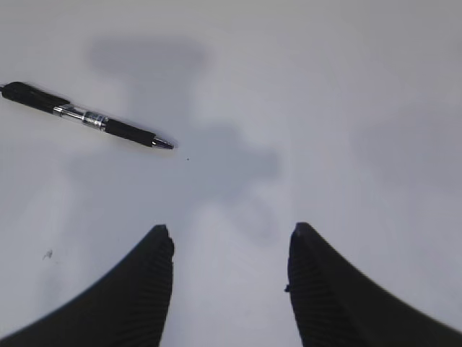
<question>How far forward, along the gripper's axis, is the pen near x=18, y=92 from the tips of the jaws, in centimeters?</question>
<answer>18.2</answer>
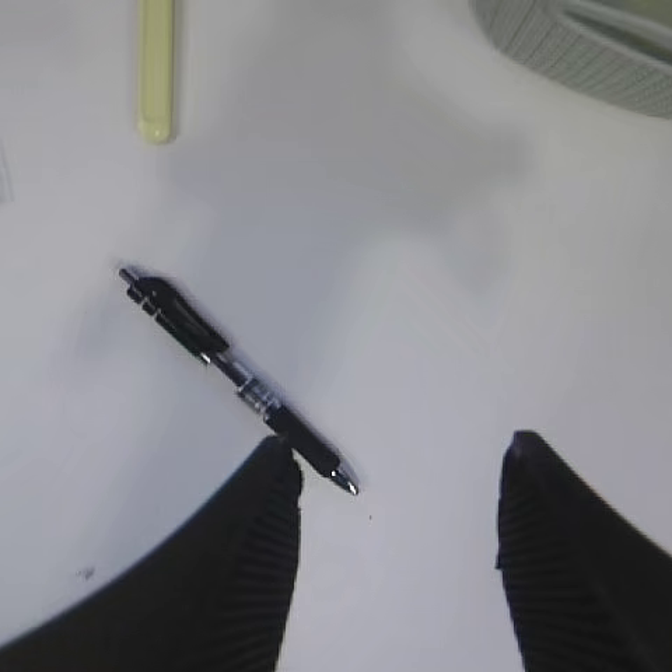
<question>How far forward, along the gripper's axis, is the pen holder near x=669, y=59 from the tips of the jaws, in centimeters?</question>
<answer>18.6</answer>
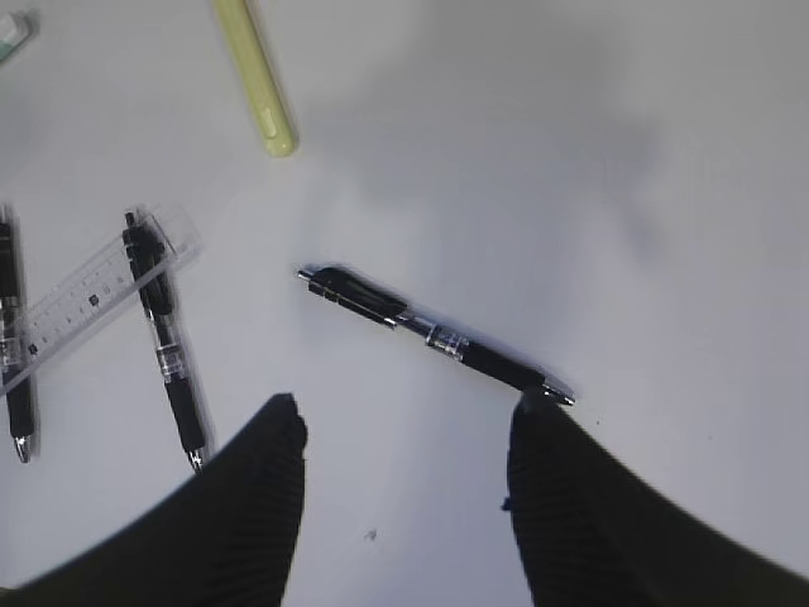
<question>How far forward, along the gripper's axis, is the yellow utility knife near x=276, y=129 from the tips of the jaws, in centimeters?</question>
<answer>22.0</answer>
